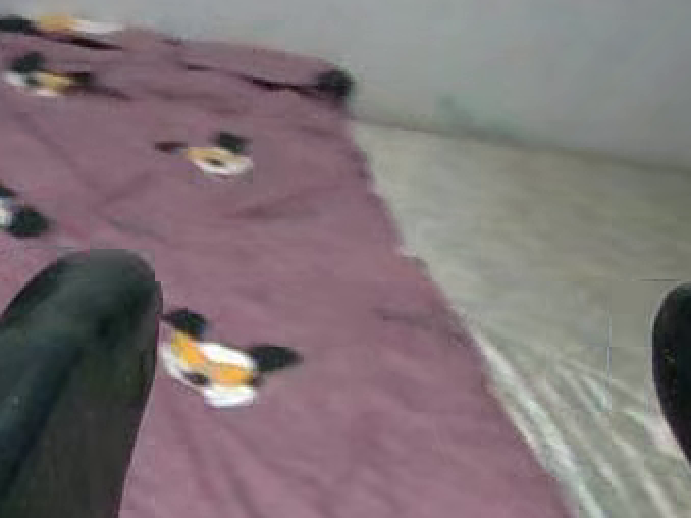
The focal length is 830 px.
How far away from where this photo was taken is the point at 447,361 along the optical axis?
2.528 feet

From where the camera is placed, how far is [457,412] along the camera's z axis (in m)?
0.699

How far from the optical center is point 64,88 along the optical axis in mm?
1116

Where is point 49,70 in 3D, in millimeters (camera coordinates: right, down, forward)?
(-406, -258, 1136)

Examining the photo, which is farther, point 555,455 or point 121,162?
point 121,162

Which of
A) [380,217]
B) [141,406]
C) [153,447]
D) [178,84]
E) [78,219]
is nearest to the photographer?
[141,406]

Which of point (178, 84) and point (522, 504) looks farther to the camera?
point (178, 84)

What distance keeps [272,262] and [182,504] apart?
35.5 cm

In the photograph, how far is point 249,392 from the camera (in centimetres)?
67.0

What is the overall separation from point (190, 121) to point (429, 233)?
0.357 m

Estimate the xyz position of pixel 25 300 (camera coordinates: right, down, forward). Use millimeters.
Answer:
(-32, 4, 83)

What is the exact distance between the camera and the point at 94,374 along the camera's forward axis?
0.253 ft

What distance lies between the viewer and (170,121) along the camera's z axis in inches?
43.72

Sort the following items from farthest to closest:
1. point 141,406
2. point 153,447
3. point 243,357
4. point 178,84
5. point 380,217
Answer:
point 178,84 → point 380,217 → point 243,357 → point 153,447 → point 141,406

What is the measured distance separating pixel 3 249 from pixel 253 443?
32.6 cm

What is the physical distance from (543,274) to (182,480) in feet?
2.029

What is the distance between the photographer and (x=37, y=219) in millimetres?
828

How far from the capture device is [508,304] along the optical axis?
0.949 m

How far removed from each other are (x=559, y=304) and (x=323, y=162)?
0.362m

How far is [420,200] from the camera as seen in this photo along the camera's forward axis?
1172mm

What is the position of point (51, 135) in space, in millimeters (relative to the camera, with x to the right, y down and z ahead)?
(-349, -147, 987)

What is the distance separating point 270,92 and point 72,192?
448 mm

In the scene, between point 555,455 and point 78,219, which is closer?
point 555,455
